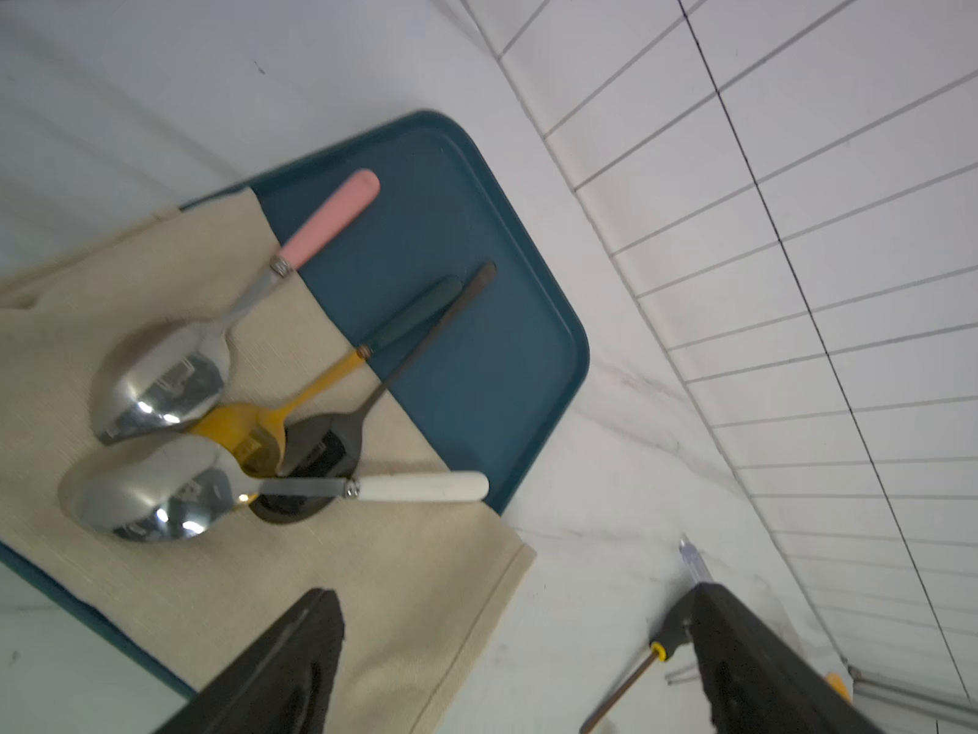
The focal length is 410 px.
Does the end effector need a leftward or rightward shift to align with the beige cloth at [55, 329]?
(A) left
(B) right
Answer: A
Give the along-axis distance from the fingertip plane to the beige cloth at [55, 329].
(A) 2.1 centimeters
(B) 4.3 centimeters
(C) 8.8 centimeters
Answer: C
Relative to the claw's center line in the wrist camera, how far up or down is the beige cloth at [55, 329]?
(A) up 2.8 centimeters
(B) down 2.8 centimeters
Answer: A
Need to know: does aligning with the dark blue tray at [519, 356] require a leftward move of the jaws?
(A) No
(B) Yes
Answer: A
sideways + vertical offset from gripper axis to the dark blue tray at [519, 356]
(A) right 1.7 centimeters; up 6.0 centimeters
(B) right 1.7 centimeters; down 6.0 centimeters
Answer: B
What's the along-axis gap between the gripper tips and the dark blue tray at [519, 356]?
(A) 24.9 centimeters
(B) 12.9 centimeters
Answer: A
